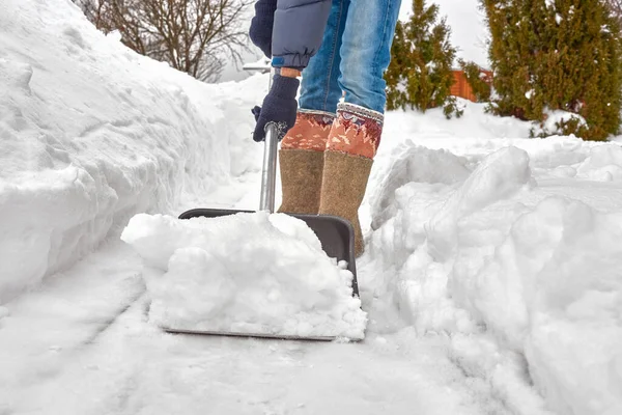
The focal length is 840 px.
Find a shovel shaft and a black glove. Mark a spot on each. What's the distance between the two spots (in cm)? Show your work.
Shovel shaft: pixel (269, 169), depth ≈ 190.5 cm
Black glove: pixel (277, 107), depth ≈ 196.6 cm
Gap in the image plane ≈ 15.0 cm
Depth gap = 196.6 - 190.5 = 6.1 cm
Total distance = √(gap in the image plane² + depth gap²) = √(15.0² + 6.1²) = 16.2 cm
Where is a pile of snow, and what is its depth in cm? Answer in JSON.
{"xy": [244, 276], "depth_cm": 154.4}
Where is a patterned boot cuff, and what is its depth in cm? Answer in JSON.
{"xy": [361, 111], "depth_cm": 207.7}
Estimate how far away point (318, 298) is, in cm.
155.2
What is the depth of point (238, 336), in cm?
150.4
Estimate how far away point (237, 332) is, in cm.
149.7
